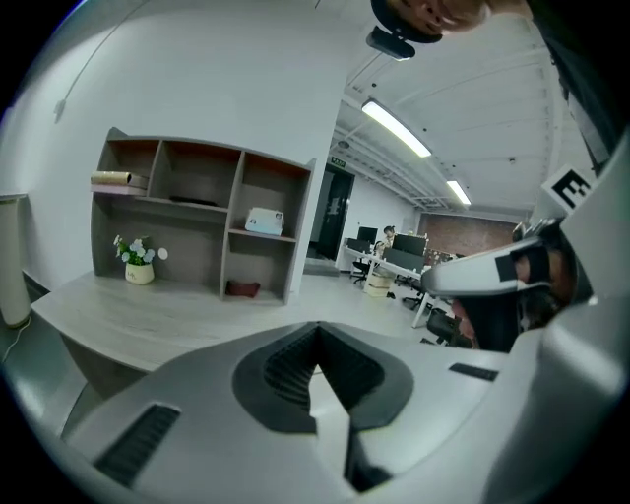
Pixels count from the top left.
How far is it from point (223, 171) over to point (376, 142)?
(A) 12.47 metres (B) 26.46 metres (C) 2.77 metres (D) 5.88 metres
C
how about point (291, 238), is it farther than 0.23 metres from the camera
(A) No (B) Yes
B
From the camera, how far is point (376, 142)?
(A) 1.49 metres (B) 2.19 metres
B
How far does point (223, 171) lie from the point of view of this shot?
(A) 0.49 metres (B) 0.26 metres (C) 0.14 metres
A
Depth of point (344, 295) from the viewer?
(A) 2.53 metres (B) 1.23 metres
A
